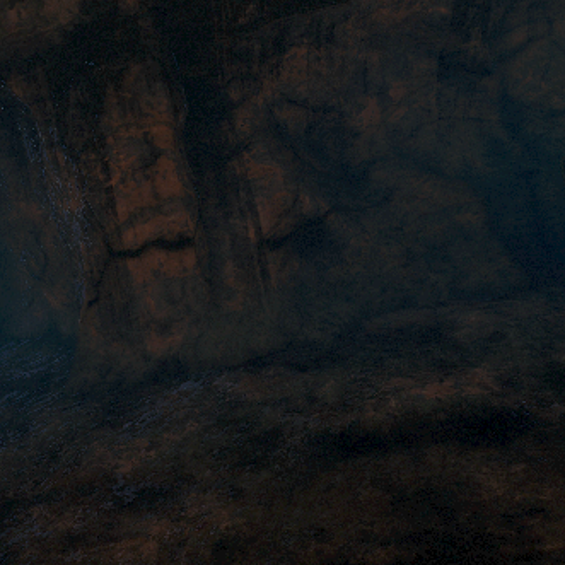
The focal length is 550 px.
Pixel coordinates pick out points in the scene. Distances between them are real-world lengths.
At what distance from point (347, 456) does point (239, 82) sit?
5511mm

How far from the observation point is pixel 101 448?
5.44 metres

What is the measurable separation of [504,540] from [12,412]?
19.1ft

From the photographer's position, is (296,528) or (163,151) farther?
(163,151)

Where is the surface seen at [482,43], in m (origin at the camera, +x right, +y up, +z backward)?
(3.25, 3.90, -8.50)

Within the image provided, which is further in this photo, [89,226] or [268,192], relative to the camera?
[268,192]

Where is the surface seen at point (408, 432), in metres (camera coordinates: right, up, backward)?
(0.98, -1.13, -4.68)

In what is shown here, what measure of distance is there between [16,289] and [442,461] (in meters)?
9.71

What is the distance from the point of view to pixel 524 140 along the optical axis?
10.2 m

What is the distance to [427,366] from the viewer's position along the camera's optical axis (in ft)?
19.5

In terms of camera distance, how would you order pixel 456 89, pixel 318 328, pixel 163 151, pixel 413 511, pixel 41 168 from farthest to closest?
pixel 456 89
pixel 41 168
pixel 318 328
pixel 163 151
pixel 413 511

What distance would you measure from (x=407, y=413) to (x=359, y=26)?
232 inches

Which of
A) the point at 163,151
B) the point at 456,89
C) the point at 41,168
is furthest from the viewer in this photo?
the point at 456,89

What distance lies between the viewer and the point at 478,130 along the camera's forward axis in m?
9.91

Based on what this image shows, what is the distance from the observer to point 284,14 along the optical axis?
711 cm

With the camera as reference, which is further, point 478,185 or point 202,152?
point 478,185

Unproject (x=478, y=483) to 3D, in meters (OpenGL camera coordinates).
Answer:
(1.24, -1.23, -3.86)

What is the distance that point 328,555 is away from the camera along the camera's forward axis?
346 centimetres

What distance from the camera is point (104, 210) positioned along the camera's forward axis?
21.7 ft

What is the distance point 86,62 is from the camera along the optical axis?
21.1ft

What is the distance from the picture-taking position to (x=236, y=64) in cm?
755

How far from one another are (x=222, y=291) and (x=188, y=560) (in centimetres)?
414

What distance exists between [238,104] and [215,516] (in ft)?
18.8
